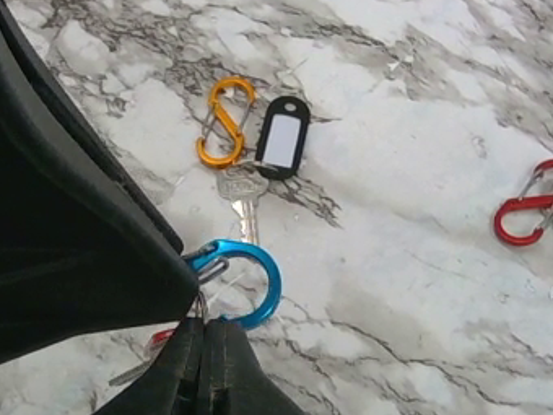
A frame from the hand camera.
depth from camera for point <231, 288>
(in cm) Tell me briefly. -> The z-distance from the camera to point <231, 288> is 28.8 cm.
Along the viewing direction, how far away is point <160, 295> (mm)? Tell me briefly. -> The distance from the camera to point <160, 295> is 144 mm.
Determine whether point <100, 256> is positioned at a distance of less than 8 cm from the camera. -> nope
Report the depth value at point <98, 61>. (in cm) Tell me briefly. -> In camera coordinates, point <98, 61> has a depth of 34.0 cm.
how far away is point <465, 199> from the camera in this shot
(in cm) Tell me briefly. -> Point <465, 199> is at a depth of 31.0 cm.
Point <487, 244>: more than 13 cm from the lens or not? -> yep
